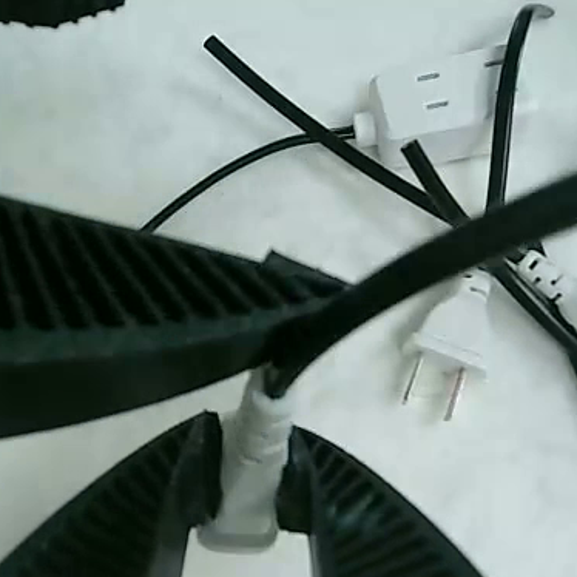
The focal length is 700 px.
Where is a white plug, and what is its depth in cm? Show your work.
Pixel: (247, 488)
Endpoints: (223, 456), (282, 468)
Span in the image = sqrt((282 - 223)^2 + (468 - 456)^2) = 60 px
Physical span: about 1.1 cm
Depth = focal length * physical span / span in the image = 700 * 1.1 / 60 = 12.8 cm
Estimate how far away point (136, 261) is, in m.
0.090
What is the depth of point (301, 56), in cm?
26.4
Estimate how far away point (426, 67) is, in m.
0.228
